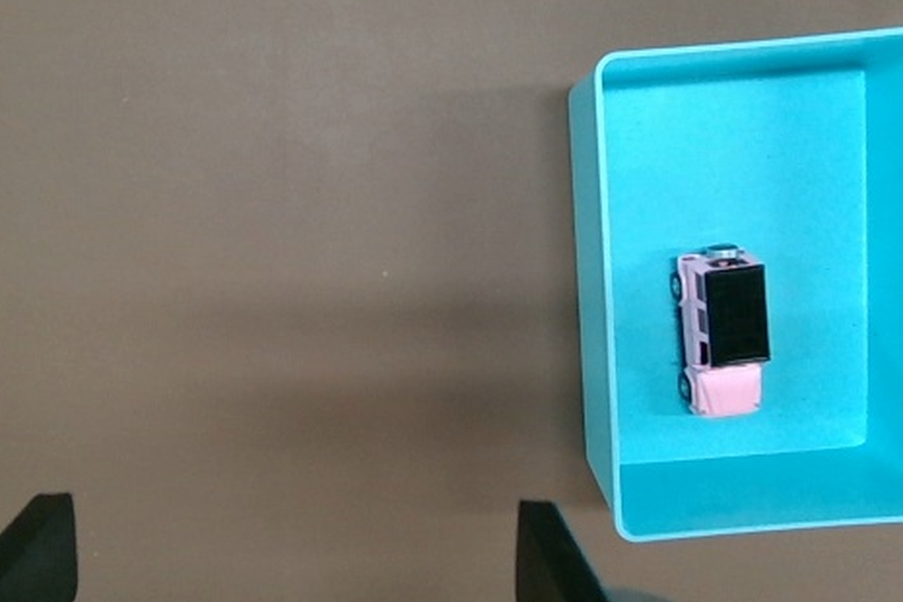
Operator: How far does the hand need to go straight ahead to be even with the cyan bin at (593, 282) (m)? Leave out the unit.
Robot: 0.359
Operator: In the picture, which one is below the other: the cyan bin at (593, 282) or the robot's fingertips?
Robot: the robot's fingertips
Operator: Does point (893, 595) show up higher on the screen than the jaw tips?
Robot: no
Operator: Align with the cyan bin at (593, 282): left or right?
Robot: right
